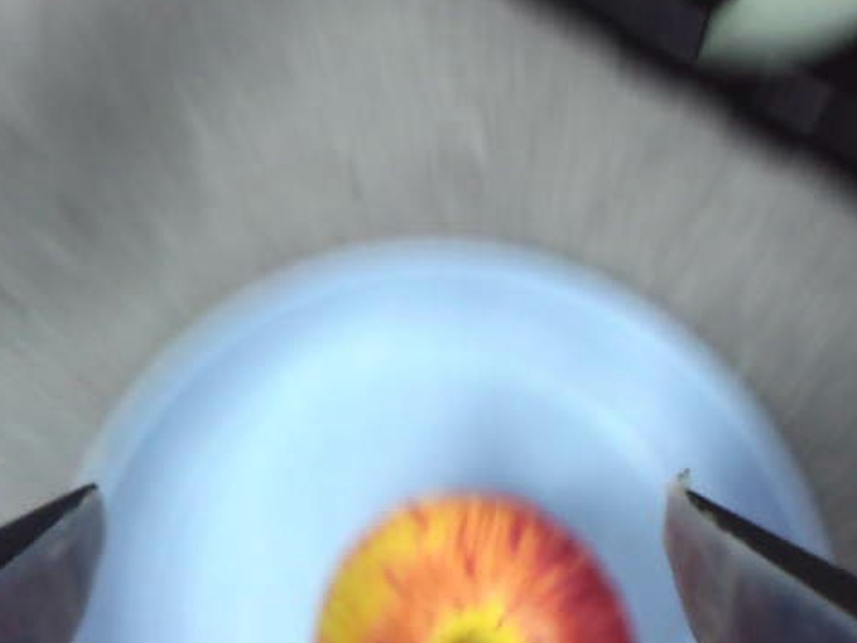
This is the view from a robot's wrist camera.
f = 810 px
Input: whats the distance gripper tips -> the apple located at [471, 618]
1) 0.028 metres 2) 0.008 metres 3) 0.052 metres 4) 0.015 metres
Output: 3) 0.052 metres
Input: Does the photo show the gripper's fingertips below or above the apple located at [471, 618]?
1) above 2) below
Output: 1) above
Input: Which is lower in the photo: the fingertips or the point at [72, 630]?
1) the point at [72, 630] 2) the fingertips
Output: 1) the point at [72, 630]
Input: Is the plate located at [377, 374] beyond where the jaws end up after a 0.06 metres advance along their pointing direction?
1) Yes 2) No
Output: 1) Yes
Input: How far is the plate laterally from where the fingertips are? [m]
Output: 0.005 metres left
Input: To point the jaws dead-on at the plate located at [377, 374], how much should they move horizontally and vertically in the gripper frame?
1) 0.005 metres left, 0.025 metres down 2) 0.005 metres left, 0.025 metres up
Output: 1) 0.005 metres left, 0.025 metres down
